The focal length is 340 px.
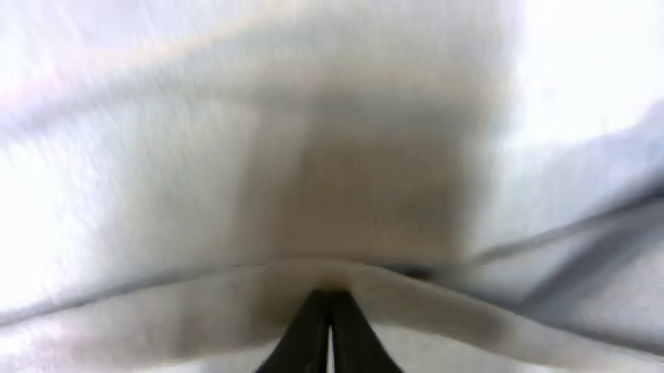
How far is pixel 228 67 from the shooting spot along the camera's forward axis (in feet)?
0.301

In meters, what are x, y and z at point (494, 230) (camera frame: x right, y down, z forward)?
(0.052, 0.014, 0.106)

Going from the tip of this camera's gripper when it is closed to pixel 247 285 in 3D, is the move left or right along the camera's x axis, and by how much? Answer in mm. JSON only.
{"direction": "left", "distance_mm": 25}

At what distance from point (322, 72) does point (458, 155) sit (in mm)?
47

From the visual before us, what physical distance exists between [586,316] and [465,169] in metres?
0.065

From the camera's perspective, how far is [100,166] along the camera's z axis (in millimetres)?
94

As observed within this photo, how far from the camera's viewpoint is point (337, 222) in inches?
4.01

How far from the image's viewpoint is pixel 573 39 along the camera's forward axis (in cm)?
8.9

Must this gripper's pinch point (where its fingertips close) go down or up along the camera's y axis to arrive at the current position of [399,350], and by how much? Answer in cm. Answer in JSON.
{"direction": "down", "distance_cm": 1.9}

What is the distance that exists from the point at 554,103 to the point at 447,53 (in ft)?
0.111

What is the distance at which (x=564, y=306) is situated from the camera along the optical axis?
109 millimetres

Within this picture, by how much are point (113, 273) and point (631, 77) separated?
158 mm

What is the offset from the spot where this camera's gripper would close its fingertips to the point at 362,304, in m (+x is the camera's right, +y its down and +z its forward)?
(0.011, 0.002, 0.010)

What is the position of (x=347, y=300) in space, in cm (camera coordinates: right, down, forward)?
(0.4, 2.9, 8.4)

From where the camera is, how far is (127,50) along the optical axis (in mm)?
88

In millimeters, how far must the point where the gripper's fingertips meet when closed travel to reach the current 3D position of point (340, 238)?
20

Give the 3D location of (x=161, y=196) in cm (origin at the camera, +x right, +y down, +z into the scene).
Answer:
(-4.8, 0.3, 9.7)

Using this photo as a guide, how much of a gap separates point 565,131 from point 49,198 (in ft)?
0.491

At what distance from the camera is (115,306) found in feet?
0.332

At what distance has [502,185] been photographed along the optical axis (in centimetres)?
10.3

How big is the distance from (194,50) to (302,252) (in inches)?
2.54

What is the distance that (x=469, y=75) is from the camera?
0.092 meters
